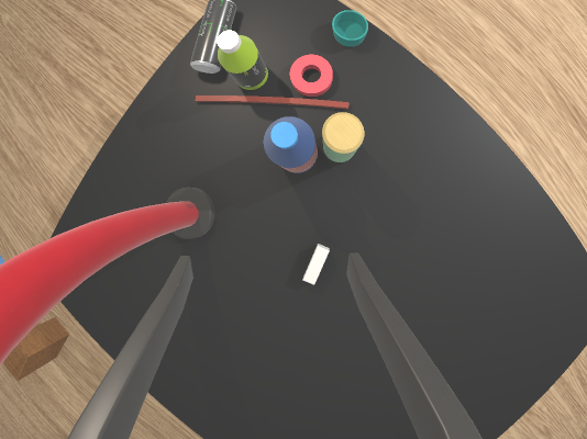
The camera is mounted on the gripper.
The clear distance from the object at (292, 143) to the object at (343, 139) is 0.010 m.
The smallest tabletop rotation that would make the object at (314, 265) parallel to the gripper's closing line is 67°.
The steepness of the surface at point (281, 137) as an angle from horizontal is 0°.
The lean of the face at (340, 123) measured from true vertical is 90°.
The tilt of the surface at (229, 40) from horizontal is 0°.
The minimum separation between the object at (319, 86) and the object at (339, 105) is 0.007 m.
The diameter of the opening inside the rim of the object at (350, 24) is 0.054 m.
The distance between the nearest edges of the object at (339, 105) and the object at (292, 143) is 0.048 m.
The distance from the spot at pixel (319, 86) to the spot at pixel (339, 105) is 0.045 m.
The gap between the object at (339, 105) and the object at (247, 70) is 0.014 m.
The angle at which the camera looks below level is 83°.
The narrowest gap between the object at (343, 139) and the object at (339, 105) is 0.038 m.
